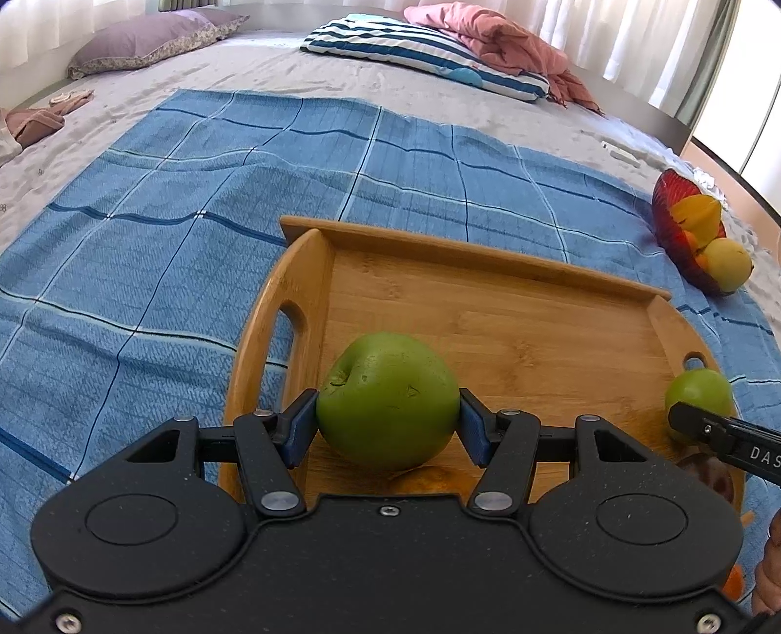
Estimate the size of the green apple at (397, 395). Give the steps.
Real span: about 5.4 cm
Edge pixels: (341, 457), (436, 353)
Span in the image = sqrt((436 - 341)^2 + (457 - 353)^2) = 141 px
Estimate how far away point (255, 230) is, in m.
0.27
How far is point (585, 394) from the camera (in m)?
0.22
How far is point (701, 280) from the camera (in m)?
0.37
